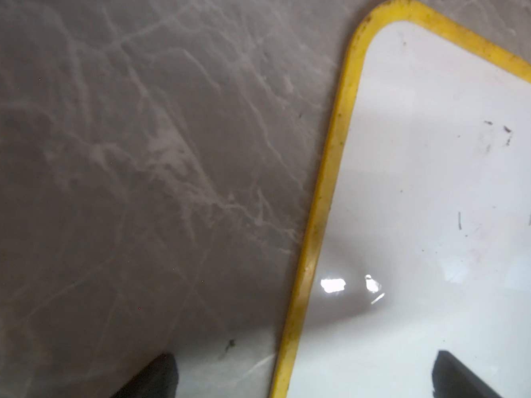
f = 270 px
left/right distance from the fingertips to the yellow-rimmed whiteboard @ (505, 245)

98 mm to the right, roughly.

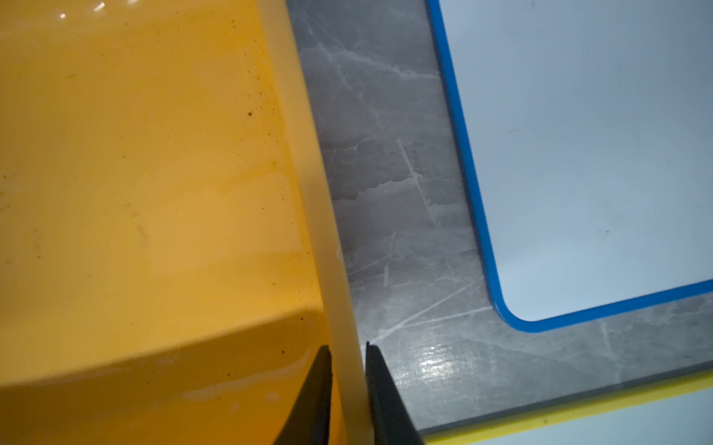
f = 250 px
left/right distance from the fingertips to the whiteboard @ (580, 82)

123 mm to the right, roughly.

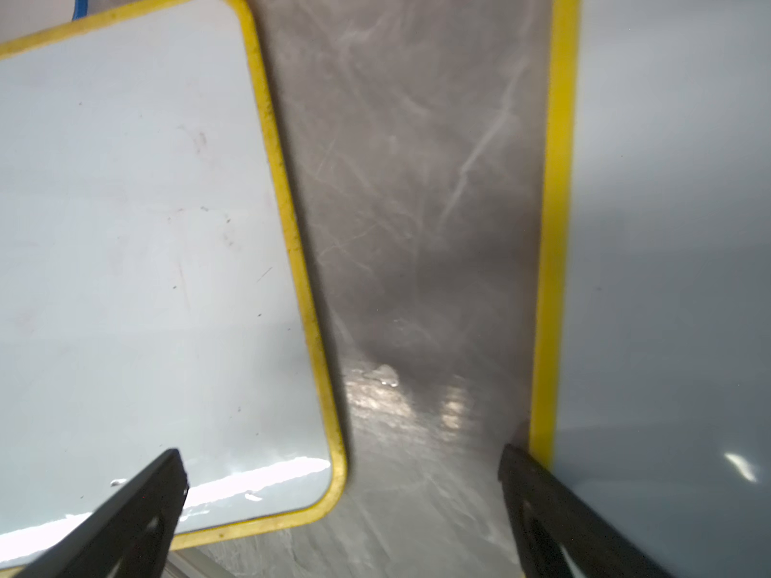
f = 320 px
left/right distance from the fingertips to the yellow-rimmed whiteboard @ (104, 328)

112 mm to the left, roughly.

